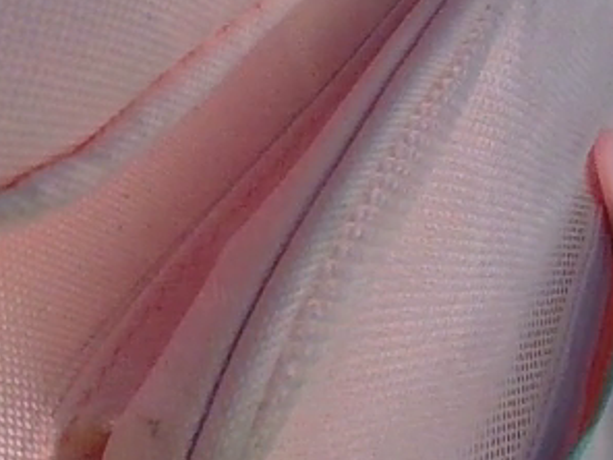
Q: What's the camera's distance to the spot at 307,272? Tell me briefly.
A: Approximately 97mm.
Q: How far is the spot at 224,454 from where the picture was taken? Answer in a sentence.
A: The depth is 80mm.
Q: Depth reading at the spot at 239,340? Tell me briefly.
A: Estimated at 89mm.
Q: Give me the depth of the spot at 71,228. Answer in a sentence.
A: The spot at 71,228 sits about 107mm away.
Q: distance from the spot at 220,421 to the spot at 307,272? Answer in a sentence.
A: It's about 23mm.
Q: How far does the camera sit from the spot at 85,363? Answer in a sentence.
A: It's roughly 108mm from the lens.
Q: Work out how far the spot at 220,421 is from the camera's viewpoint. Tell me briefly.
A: 82mm from the camera.
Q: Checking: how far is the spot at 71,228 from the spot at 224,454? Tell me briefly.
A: Approximately 43mm.
